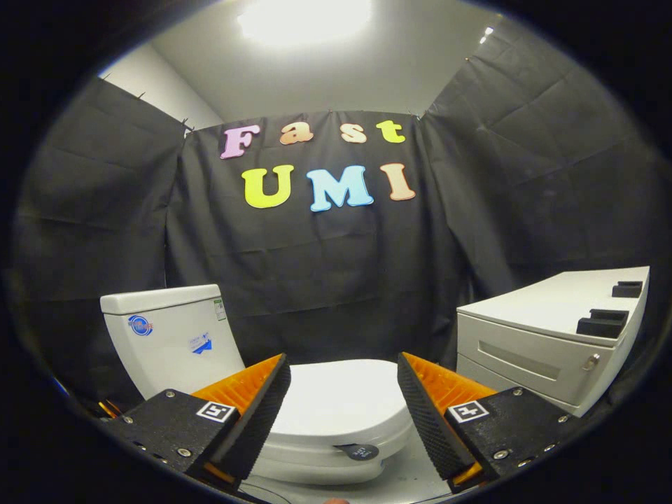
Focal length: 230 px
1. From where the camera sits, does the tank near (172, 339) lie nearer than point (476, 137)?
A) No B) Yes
B
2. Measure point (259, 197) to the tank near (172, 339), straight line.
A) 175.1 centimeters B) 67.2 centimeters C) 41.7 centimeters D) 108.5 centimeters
D
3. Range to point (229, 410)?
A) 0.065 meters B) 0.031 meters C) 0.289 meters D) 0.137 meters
A
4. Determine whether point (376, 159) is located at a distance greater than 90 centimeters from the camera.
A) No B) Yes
B
